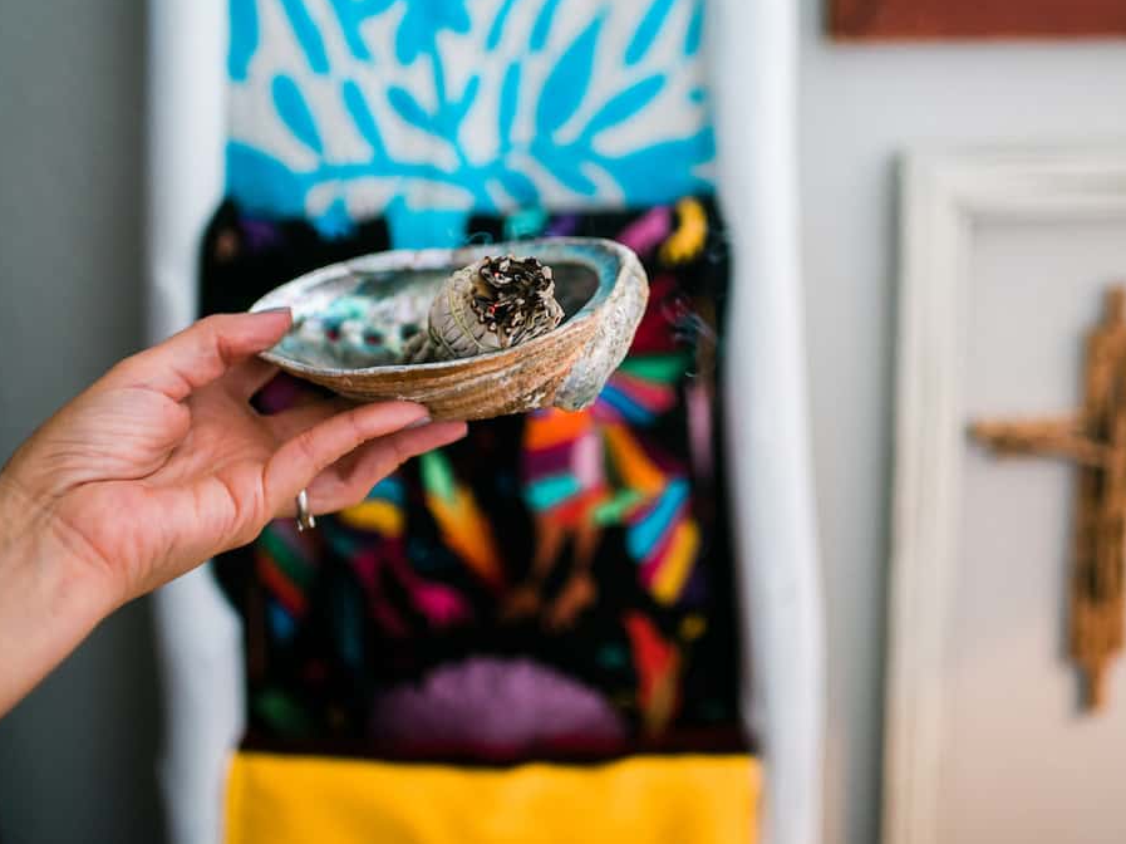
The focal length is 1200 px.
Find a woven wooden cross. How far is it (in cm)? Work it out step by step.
Location: (1104, 475)
Opposite edges: (1087, 711), (1120, 286)
Size in the image = √((1120 − 1087)² + (711 − 286)²) = 426 px
Actual size ≈ 30.0 cm
Distance = focal length × actual size ÷ size in the image = 1200 × 30.0 ÷ 426 = 84.5 cm
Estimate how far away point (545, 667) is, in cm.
73.2
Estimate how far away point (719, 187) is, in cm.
69.8
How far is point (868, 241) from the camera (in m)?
0.807
